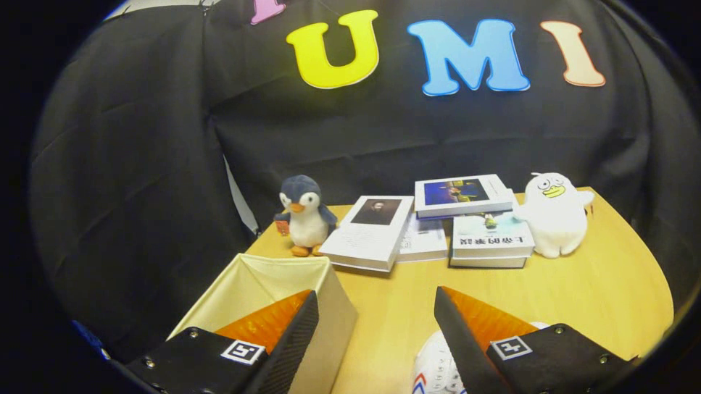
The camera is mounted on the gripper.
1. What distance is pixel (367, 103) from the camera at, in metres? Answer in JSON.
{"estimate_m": 0.742}
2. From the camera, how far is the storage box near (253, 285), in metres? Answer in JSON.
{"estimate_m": 0.394}
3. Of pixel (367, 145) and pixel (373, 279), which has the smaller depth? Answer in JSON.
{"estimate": "pixel (373, 279)"}
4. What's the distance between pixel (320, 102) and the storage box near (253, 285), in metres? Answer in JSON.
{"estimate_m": 0.701}
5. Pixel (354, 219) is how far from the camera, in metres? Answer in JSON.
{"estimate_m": 0.600}
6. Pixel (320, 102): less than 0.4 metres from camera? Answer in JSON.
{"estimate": false}
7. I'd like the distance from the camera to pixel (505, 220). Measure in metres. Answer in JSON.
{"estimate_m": 0.436}
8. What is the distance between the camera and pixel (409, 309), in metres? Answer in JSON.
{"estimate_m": 0.382}
